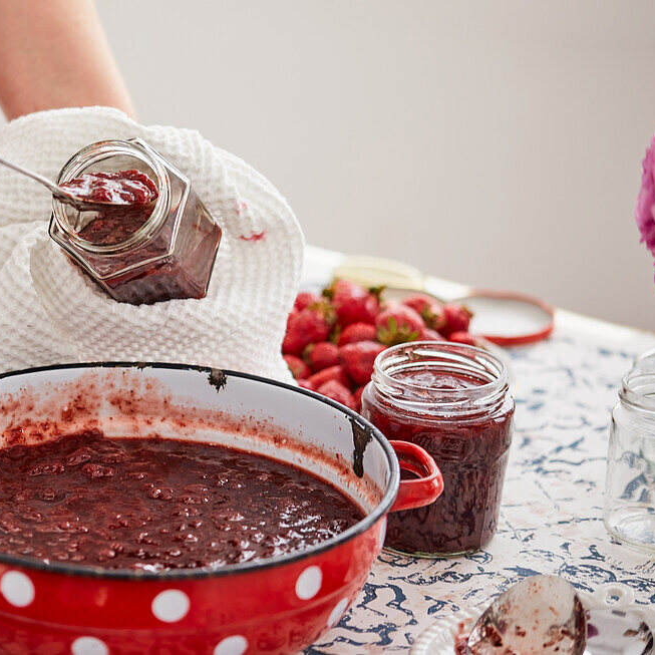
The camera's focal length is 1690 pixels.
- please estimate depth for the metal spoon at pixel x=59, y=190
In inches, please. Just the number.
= 33.8
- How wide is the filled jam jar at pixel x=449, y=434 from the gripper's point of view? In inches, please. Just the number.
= 2.7
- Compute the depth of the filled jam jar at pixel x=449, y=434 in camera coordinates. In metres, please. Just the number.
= 0.882
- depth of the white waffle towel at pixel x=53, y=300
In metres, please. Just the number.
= 0.932
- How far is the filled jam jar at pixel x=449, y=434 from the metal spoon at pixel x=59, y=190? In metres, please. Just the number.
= 0.240
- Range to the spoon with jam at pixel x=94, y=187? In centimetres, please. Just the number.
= 87.3
